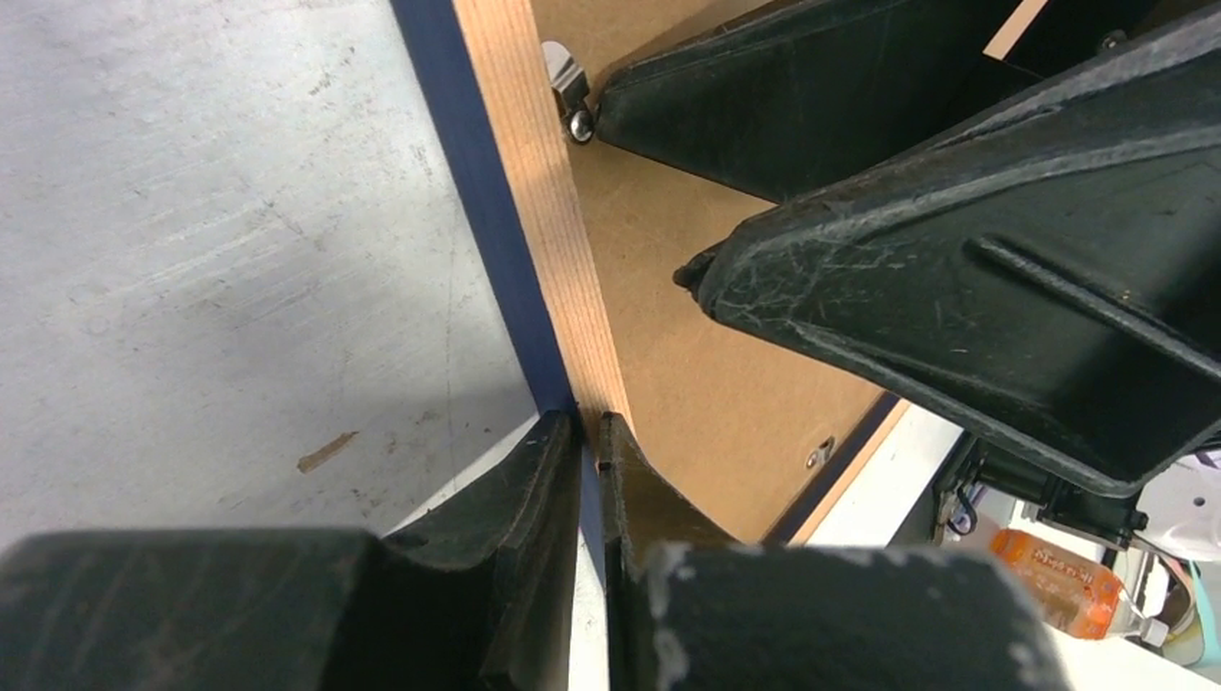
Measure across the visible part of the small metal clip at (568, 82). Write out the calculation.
Physical size ≈ 2.1 cm
Opposite edges: (556, 42), (587, 142)
Size in the image = √((587 - 556)² + (142 - 42)²) = 105 px
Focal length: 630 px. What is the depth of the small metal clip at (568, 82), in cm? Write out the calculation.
Distance from the camera = focal length · physical size / size in the image = 630 · 2.1 / 105 = 12.6 cm
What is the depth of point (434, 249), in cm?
12.5
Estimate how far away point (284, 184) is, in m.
0.102
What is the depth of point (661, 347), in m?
0.176
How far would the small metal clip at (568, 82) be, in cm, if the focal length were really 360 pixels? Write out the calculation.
Distance from the camera = focal length · physical size / size in the image = 360 · 2.1 / 105 = 7.2 cm
